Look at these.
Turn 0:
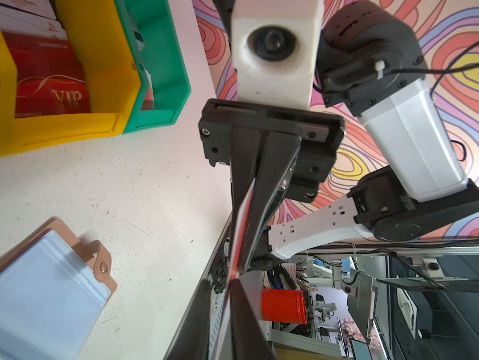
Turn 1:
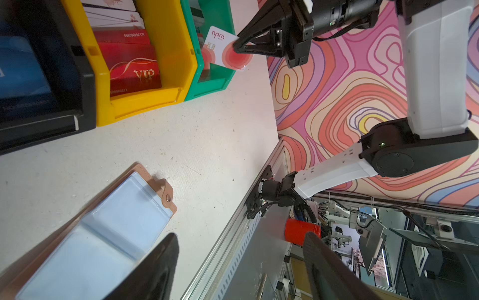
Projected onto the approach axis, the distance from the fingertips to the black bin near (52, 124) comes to 3.0 in.
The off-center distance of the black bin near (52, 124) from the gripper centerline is 6.2 in left.
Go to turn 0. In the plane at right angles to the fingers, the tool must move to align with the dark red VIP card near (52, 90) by 6.3 in left and 2.8 in up.
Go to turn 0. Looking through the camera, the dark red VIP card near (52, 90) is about 7.7 in away.
